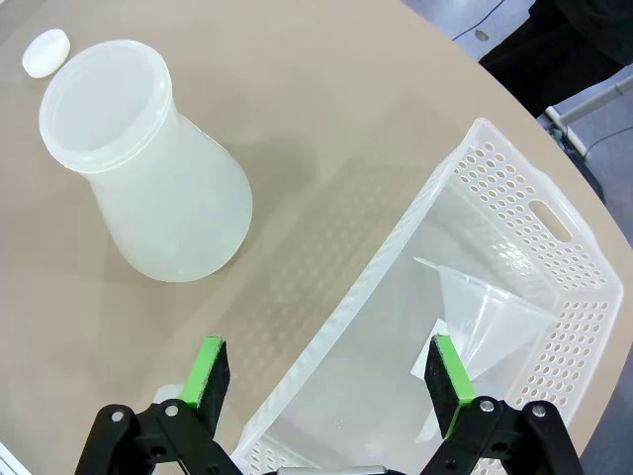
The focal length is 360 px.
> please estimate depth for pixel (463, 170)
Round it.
It's 11 in away.
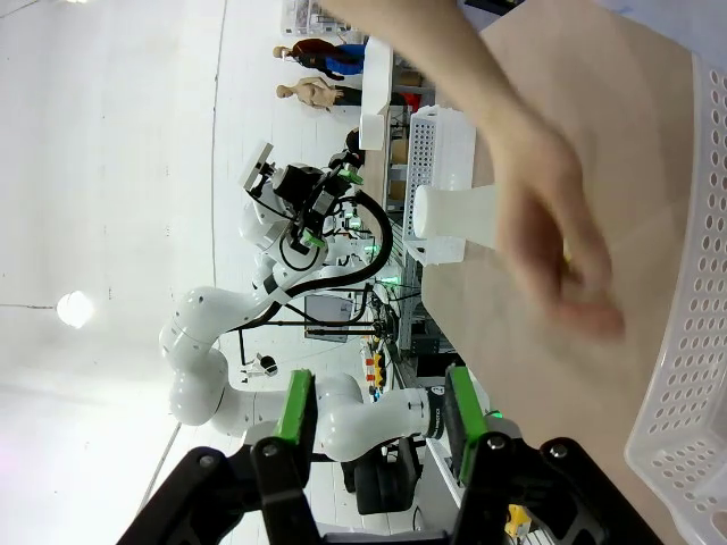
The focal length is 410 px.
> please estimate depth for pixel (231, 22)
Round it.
It's 131 in away.
